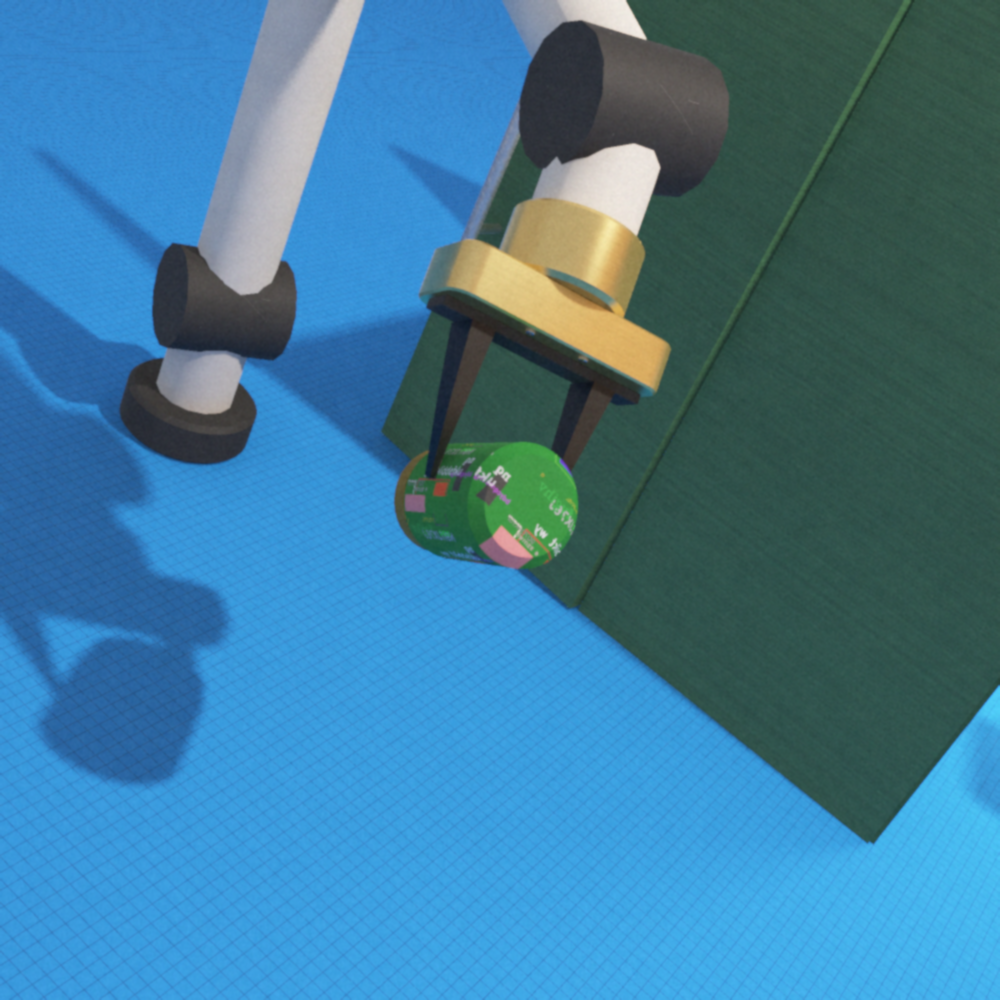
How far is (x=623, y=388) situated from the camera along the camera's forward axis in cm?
73.5

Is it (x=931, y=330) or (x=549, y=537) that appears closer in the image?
(x=549, y=537)

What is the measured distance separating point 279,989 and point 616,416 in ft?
1.608

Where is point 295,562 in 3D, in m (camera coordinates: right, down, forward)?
(-0.149, 0.046, 1.003)

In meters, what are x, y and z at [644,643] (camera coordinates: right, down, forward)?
(0.112, 0.111, 1.068)

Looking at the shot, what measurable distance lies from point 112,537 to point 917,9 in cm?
62.3

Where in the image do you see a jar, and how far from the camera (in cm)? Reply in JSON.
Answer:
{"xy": [489, 504], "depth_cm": 65.3}

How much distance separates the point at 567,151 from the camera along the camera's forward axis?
71.0cm

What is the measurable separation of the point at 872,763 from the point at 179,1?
58.02 inches

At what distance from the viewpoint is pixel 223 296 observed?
0.987 m

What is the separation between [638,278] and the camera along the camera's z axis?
994 mm

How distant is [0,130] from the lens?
1.379 meters

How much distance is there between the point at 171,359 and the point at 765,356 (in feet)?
1.434

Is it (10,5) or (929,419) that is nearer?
(929,419)

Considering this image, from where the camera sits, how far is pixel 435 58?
7.191 feet

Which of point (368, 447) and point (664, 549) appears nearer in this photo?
point (664, 549)

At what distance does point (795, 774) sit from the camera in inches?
40.17

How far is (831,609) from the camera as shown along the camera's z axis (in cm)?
97.1
